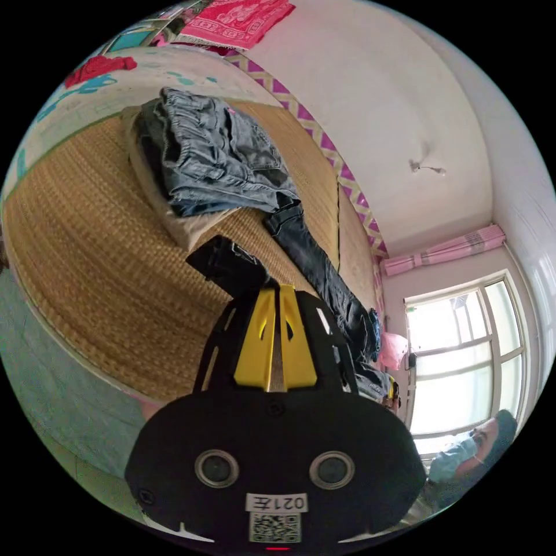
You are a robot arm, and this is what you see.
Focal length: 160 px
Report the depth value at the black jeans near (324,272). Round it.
Depth: 2 feet.
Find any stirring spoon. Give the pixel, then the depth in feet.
No stirring spoon in view, so I can't say.
